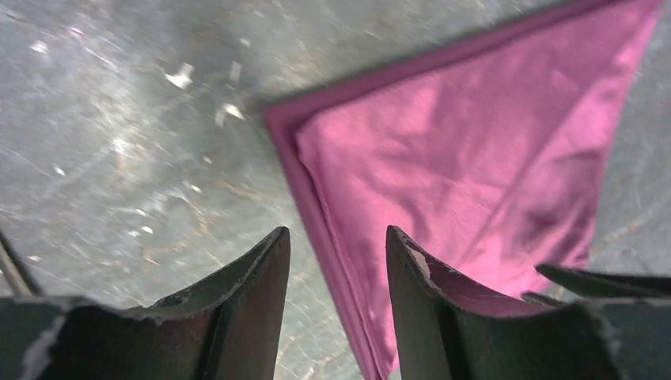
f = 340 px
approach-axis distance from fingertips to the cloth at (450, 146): 0.073 m
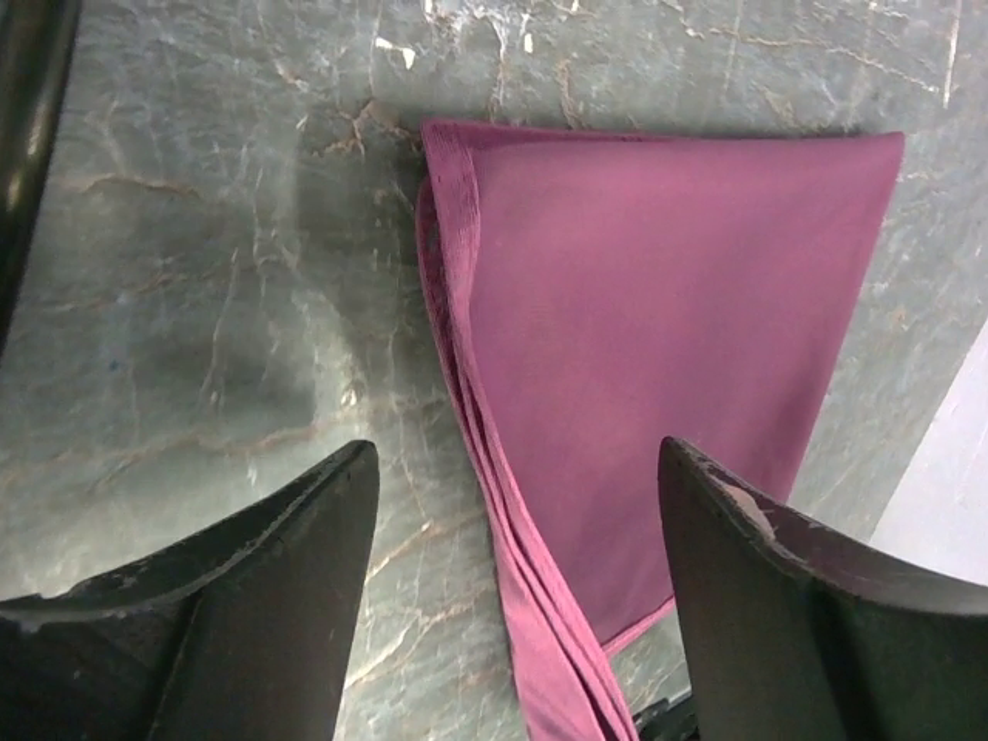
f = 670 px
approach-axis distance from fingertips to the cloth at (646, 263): 0.073 m
